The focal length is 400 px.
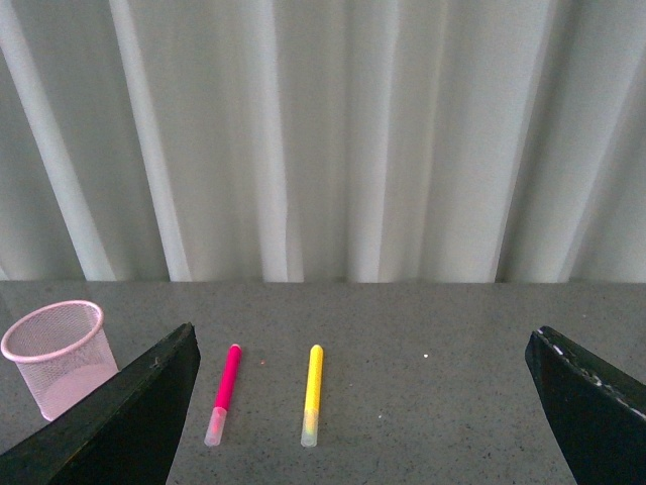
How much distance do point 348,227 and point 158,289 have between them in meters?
0.319

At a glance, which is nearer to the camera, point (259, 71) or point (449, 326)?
point (259, 71)

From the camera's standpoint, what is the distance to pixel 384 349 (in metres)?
0.513

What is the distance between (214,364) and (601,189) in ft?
1.922

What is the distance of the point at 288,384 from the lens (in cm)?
46.3

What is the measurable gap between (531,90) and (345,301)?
1.227 feet

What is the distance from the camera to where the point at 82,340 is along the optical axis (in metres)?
0.380

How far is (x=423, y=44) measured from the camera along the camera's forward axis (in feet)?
1.655

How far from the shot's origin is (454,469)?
1.216 feet

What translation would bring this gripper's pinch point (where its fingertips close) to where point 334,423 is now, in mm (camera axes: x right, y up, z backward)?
(4, -161, -316)

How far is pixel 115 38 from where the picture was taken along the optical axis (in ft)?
1.664

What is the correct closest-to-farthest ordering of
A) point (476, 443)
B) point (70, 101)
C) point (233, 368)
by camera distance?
1. point (476, 443)
2. point (233, 368)
3. point (70, 101)

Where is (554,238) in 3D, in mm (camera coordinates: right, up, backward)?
(357, 13, -616)

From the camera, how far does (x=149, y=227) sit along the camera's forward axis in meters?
0.668

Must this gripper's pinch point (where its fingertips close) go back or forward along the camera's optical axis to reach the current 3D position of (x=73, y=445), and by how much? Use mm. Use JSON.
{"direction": "back", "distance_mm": 39}

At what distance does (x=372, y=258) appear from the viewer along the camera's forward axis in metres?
0.642

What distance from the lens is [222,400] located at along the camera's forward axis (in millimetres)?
431

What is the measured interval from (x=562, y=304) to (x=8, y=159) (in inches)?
33.59

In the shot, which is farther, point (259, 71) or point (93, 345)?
point (259, 71)

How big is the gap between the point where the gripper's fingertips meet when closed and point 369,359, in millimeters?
418

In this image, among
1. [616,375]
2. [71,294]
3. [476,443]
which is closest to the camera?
[616,375]

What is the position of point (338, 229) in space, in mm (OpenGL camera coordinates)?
(25, 29, -669)

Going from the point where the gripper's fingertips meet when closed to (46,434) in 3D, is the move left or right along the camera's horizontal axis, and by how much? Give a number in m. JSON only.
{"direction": "left", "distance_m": 0.052}

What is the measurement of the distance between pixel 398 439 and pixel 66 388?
329mm

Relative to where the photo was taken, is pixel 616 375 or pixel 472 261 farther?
pixel 472 261

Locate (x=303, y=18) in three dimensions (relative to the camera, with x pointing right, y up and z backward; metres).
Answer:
(-0.025, 0.282, -0.492)

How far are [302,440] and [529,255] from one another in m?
0.472
